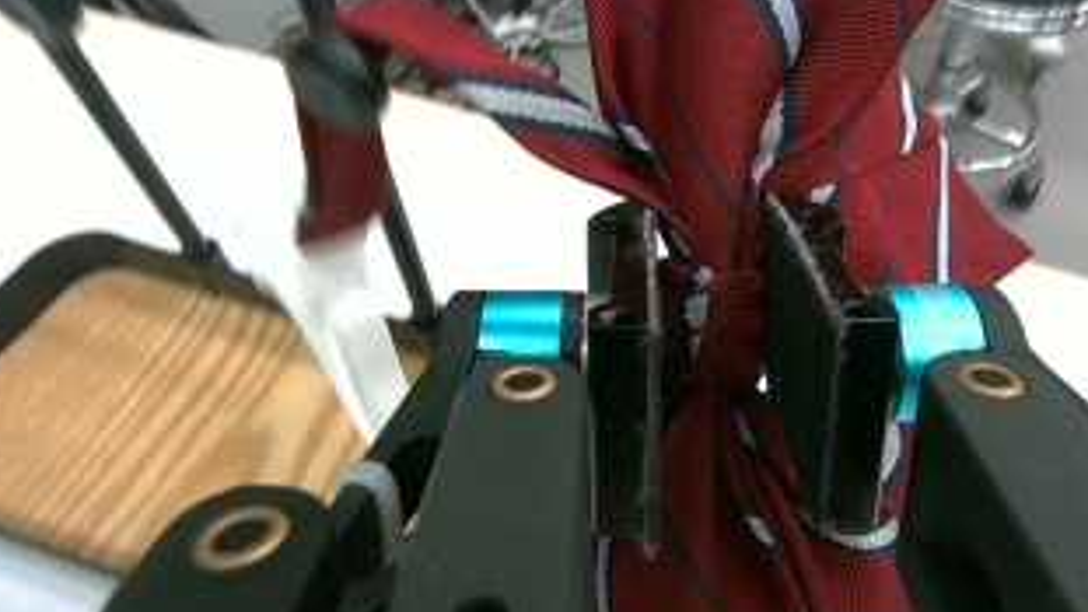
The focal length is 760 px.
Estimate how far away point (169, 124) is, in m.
0.349
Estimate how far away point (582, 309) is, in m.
0.086
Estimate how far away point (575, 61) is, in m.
1.434
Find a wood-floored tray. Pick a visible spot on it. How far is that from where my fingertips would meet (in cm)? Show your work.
Where the fingertips would meet: at (689, 277), depth: about 11.2 cm
Wood-floored tray: at (78, 407), depth: about 24.8 cm
Forward = object depth - fingertip depth = 24.8 - 11.2 = 13.6 cm
Right of the fingertips: about -19.0 cm
Down from the fingertips: about 5.1 cm
Total distance = sqrt(forward^2 + right^2 + down^2) = sqrt(13.6^2 + (-19.0)^2 + 5.1^2) = 23.9 cm
